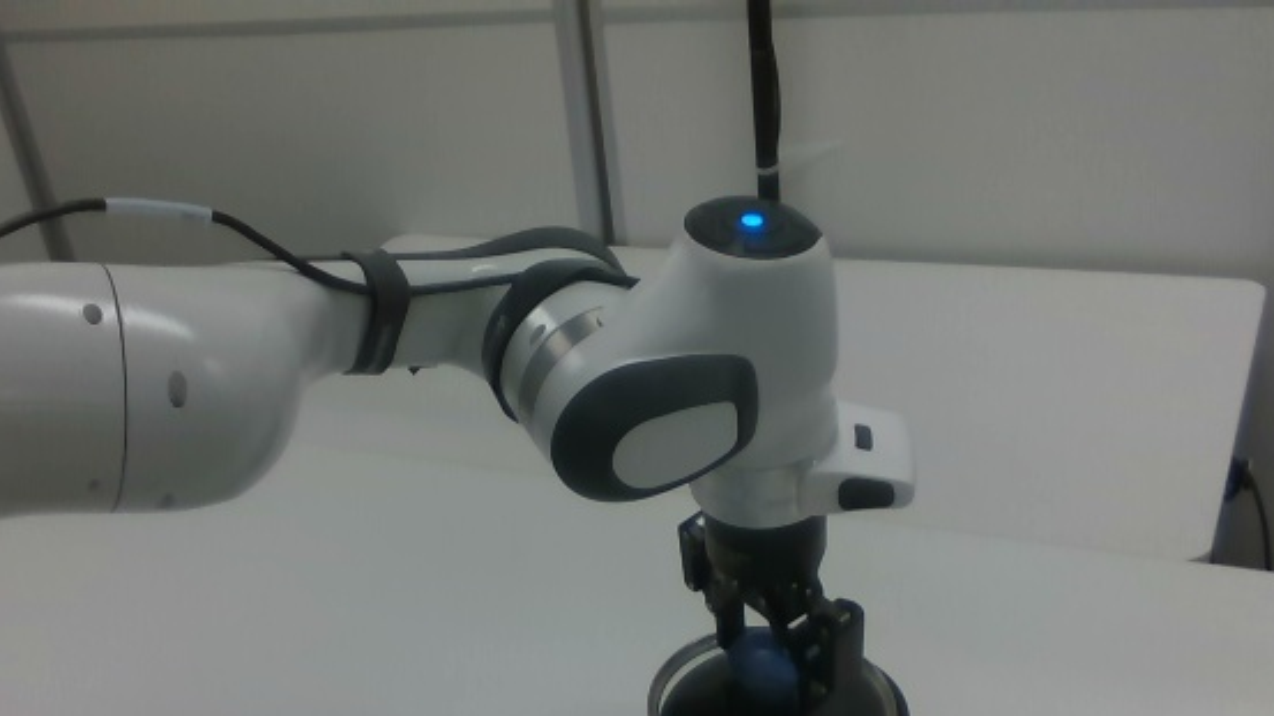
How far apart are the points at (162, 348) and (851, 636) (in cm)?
45.3
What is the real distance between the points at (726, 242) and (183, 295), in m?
0.26
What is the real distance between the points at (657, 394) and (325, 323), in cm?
17.2
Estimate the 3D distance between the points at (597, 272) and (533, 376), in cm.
7.8
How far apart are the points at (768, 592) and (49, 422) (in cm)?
45.8
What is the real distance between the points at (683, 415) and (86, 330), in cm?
28.5
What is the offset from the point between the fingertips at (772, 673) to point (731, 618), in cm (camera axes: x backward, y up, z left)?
-0.6, 3.7, 2.7
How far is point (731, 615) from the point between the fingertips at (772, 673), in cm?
4.8
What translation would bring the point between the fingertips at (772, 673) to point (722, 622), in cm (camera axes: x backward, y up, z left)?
-0.1, 3.4, 3.4
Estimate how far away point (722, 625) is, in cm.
95.2
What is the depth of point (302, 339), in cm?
65.9
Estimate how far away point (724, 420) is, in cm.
71.3
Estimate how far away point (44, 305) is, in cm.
57.1
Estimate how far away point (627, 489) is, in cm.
72.0
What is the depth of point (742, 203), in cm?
72.1
